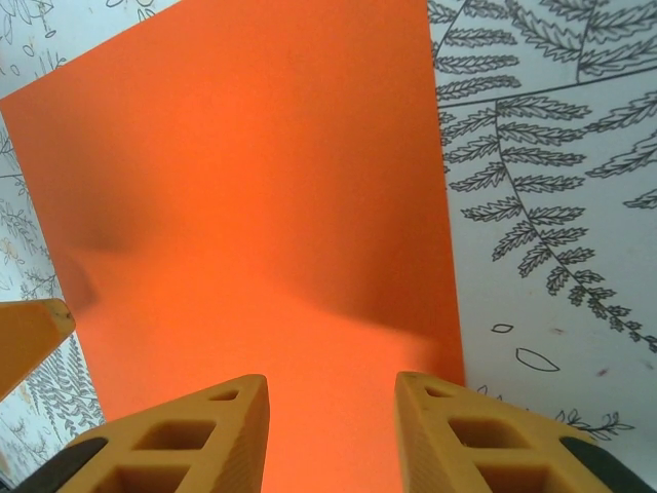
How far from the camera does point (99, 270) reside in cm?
17.5

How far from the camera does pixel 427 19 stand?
78 millimetres

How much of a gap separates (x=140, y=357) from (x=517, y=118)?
174 mm

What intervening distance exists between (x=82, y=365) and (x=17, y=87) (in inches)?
5.39

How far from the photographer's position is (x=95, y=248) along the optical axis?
17.1cm

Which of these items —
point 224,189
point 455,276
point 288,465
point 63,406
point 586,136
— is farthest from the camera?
point 63,406

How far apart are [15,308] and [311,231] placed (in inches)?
3.79

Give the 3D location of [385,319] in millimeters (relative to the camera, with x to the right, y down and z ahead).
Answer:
(14, 19, 103)

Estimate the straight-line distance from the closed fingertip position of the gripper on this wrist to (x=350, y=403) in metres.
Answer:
0.028

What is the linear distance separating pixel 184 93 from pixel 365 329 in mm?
85

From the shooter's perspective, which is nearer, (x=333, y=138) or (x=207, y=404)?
(x=207, y=404)

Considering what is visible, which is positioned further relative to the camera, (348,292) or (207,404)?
(348,292)

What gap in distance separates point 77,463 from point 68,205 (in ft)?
0.480

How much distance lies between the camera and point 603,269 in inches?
2.92

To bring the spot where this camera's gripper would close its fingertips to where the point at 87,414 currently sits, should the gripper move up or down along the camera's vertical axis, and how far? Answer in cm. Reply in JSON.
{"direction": "down", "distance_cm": 6.2}

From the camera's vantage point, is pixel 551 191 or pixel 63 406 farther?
pixel 63 406

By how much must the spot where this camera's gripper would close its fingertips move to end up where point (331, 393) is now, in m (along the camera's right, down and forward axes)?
(0.000, 0.010, 0.028)

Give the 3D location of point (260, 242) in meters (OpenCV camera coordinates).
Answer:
(-0.020, -0.001, 0.119)

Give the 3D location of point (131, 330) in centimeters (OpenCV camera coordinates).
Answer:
(-8.6, 3.7, 17.5)

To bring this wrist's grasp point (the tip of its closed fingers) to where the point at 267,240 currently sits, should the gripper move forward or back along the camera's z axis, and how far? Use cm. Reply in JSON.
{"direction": "forward", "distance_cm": 2.3}

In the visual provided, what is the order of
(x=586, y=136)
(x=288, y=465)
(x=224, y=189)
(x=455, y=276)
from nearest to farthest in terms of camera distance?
(x=586, y=136)
(x=455, y=276)
(x=224, y=189)
(x=288, y=465)

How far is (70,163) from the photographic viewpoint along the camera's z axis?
162mm

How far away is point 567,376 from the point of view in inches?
3.26

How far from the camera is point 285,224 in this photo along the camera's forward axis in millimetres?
112

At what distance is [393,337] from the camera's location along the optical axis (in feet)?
0.338

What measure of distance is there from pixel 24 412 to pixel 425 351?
0.327m

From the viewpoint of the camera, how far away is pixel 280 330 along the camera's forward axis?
125mm
